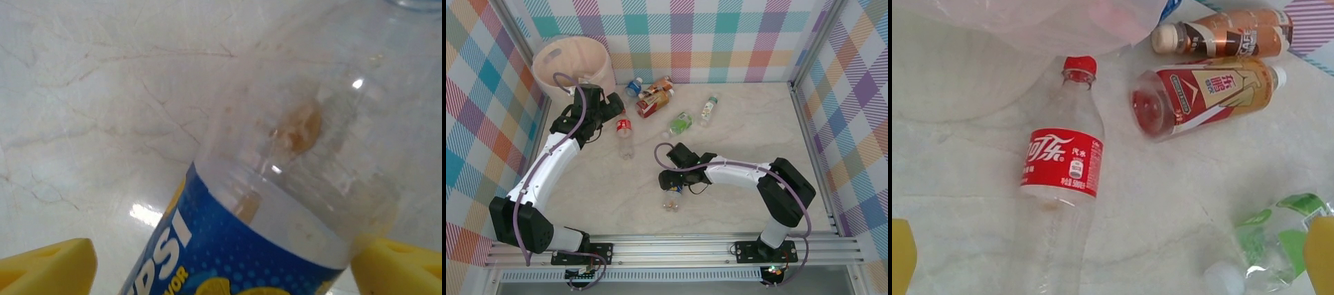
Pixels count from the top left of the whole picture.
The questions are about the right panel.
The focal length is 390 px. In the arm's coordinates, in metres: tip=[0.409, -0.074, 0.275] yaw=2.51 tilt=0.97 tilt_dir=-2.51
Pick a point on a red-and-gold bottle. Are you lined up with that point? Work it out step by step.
Red-and-gold bottle: pixel (1211, 93)
Going straight down, the gripper lands at: (977, 267)
Gap right in the image ~ 0.184 m
Gap up in the image ~ 0.148 m
Image right, in the arm's axes = (cos(yaw), sin(yaw)) = (cos(2.51), sin(2.51)) = (-0.807, 0.590)
Image up, in the arm's axes = (-sin(yaw), cos(yaw)) = (-0.590, -0.807)
Move = gap right * image right + gap up * image up = 0.184 * (-0.807, 0.590) + 0.148 * (-0.590, -0.807) = (-0.236, -0.011) m
New position = tip + move = (0.409, -0.074) + (-0.236, -0.011) = (0.173, -0.085) m
Distance to move = sqrt((-0.236)**2 + (-0.011)**2) = 0.236 m
Lined up (within 0.02 m)? 0.236 >= 0.02, so no
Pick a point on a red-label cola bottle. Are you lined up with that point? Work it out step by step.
Red-label cola bottle: pixel (1059, 170)
Going straight down, the gripper lands at: (977, 267)
Gap right in the image ~ 0.043 m
Gap up in the image ~ 0.065 m
Image right, in the arm's axes = (cos(yaw), sin(yaw)) = (cos(2.51), sin(2.51)) = (-0.807, 0.590)
Image up, in the arm's axes = (-sin(yaw), cos(yaw)) = (-0.590, -0.807)
Move = gap right * image right + gap up * image up = 0.043 * (-0.807, 0.590) + 0.065 * (-0.590, -0.807) = (-0.073, -0.027) m
New position = tip + move = (0.409, -0.074) + (-0.073, -0.027) = (0.336, -0.101) m
Distance to move = sqrt((-0.073)**2 + (-0.027)**2) = 0.078 m
Lined up (within 0.02 m)? 0.078 >= 0.02, so no
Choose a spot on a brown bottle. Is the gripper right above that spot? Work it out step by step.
Brown bottle: pixel (1231, 34)
Going straight down, the gripper lands at: (977, 267)
Gap right in the image ~ 0.232 m
Gap up in the image ~ 0.234 m
Image right, in the arm's axes = (cos(yaw), sin(yaw)) = (cos(2.51), sin(2.51)) = (-0.807, 0.590)
Image up, in the arm's axes = (-sin(yaw), cos(yaw)) = (-0.590, -0.807)
Move = gap right * image right + gap up * image up = 0.232 * (-0.807, 0.590) + 0.234 * (-0.590, -0.807) = (-0.325, -0.052) m
New position = tip + move = (0.409, -0.074) + (-0.325, -0.052) = (0.084, -0.126) m
Distance to move = sqrt((-0.325)**2 + (-0.052)**2) = 0.329 m
Lined up (within 0.02 m)? 0.329 >= 0.02, so no
